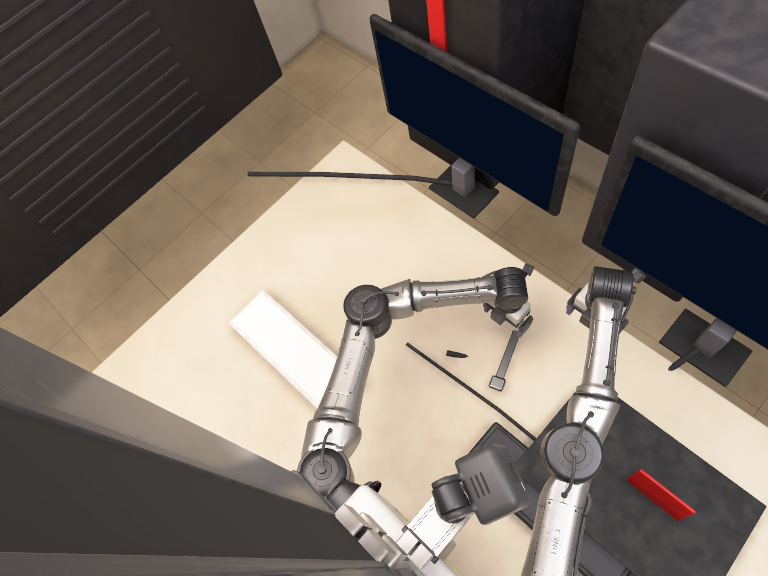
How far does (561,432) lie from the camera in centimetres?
100.3

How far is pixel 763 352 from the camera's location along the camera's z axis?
2.166 m

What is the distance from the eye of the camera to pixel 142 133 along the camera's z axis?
1770mm

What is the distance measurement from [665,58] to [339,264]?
3.267 feet

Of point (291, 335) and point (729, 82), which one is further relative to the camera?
point (291, 335)

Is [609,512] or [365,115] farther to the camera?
[365,115]

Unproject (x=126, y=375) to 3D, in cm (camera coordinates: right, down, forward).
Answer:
(-73.8, 25.1, 163.8)

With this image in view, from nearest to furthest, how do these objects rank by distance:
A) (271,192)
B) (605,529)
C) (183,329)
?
(605,529) → (183,329) → (271,192)

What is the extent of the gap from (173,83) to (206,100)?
5.59 inches

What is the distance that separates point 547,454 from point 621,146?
66.8 centimetres

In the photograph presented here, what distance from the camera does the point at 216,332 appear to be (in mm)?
1656

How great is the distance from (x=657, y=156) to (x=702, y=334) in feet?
1.705

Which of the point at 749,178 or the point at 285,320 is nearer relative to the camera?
the point at 749,178

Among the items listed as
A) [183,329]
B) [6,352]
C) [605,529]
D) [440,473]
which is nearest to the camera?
[6,352]

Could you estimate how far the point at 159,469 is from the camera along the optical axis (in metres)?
0.183

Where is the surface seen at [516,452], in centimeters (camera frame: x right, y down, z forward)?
(31.5, 39.1, 135.8)

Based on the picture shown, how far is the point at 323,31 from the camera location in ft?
10.744

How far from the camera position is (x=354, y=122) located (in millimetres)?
2951

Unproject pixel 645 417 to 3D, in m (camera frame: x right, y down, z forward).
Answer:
(0.633, 0.314, 1.383)

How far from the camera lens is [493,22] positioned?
1.193 m

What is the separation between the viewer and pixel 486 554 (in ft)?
4.294

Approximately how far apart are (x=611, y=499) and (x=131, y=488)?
1344 mm

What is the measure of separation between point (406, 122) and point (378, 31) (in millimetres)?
298
